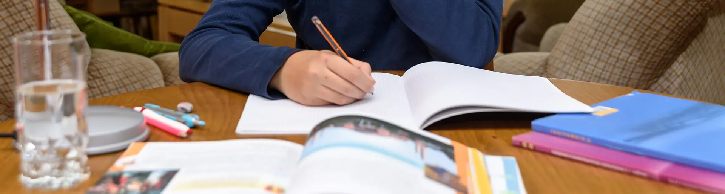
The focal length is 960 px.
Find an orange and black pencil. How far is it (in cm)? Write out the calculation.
Pixel: (330, 39)
Edge pixels: (312, 16), (372, 93)
Apparent span = sqrt((372 - 312)^2 + (93 - 16)^2) = 98 px
Actual span: about 11.5 cm
Depth = focal length * actual span / apparent span = 960 * 11.5 / 98 = 112.7 cm
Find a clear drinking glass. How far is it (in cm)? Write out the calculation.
Pixel: (51, 107)
Edge pixels: (50, 30), (53, 188)
Apparent span = sqrt((53 - 50)^2 + (188 - 30)^2) = 158 px
Actual span: about 14.2 cm
Depth = focal length * actual span / apparent span = 960 * 14.2 / 158 = 86.3 cm
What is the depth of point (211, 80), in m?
1.23
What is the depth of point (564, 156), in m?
0.97
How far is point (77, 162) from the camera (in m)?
0.88
